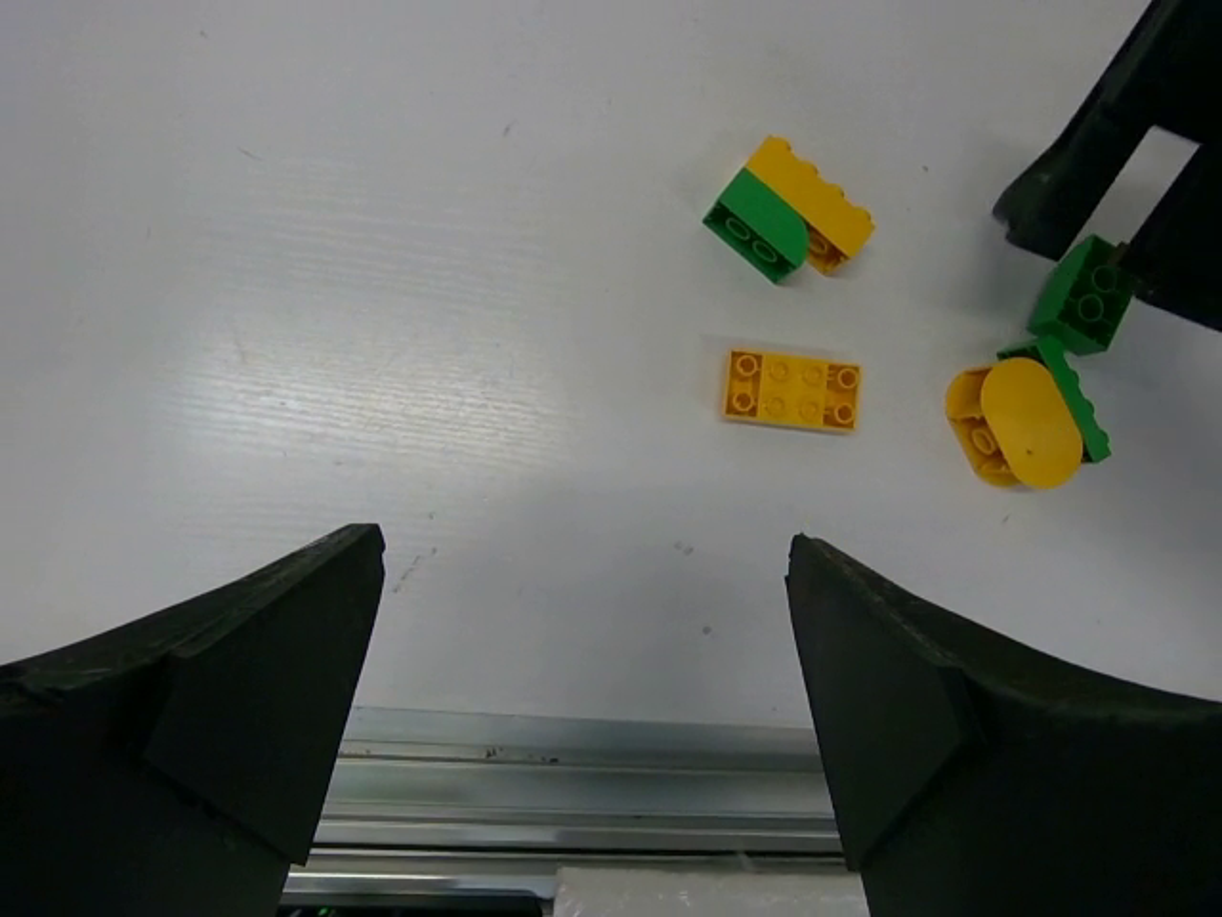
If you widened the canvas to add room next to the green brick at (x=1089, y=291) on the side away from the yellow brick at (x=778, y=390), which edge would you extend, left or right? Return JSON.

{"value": "right"}

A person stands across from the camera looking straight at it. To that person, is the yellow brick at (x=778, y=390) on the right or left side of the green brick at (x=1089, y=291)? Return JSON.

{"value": "right"}

